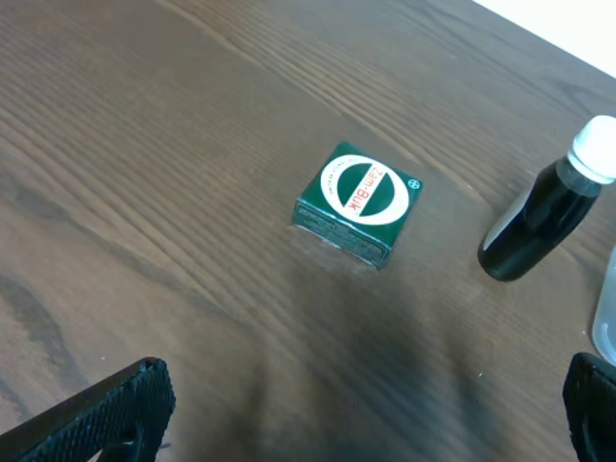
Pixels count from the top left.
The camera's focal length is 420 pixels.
To aim directly at the white cap at column 607, row 145, the end effector must shift, in its own camera frame, up.
In this image, the white cap at column 607, row 145 sits on the gripper's right.
The lateral move that lines the hand up with the dark bottle at column 544, row 213 is 10 centimetres to the right.
